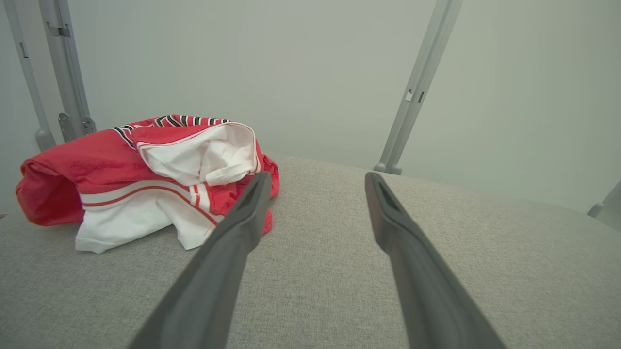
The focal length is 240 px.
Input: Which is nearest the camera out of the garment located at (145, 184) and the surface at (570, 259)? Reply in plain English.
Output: The closer one is the garment located at (145, 184).
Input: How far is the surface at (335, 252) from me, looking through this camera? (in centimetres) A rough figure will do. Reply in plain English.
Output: Depth: 26 cm.
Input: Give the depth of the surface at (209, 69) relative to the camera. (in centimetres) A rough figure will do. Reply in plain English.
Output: The surface at (209, 69) sits about 64 cm away.
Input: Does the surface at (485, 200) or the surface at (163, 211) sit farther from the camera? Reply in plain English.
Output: I think the surface at (485, 200).
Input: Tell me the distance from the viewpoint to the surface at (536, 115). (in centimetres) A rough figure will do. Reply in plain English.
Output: Looks like 67 cm.
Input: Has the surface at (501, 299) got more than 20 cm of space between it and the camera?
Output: yep
